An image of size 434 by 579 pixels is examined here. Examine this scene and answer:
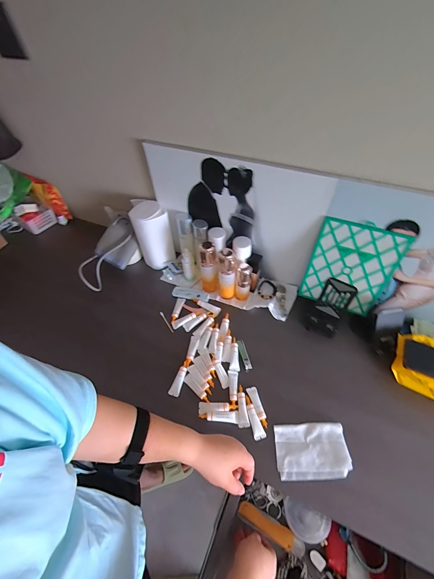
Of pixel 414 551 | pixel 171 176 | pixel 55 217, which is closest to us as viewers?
pixel 414 551

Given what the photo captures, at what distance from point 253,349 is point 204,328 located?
0.136 m

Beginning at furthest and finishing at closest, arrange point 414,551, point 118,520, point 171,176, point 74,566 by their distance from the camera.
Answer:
1. point 171,176
2. point 414,551
3. point 118,520
4. point 74,566

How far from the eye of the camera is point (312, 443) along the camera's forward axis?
51.6 cm

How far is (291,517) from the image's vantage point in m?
0.510

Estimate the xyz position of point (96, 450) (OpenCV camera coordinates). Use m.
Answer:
(-0.164, 0.220, 0.354)

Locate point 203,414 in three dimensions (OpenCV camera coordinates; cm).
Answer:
(-2.9, 26.4, 55.0)

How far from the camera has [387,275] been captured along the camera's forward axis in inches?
22.30

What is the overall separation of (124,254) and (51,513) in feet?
2.113

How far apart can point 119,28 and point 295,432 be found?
0.637 m

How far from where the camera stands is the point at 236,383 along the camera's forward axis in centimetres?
58.8

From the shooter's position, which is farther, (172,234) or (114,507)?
(172,234)

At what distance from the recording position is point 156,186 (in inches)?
28.01

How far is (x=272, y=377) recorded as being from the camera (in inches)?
23.92

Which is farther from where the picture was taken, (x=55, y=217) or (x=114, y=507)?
(x=55, y=217)

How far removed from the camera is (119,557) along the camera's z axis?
346 millimetres

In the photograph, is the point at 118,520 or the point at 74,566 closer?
the point at 74,566

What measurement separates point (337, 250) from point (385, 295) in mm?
179

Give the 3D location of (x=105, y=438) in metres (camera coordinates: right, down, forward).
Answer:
(-0.152, 0.202, 0.354)

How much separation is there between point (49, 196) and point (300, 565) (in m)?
1.202

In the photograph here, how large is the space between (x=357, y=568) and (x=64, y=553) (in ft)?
1.705

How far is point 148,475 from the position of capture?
1.067 m

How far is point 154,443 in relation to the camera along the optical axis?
1.244 ft
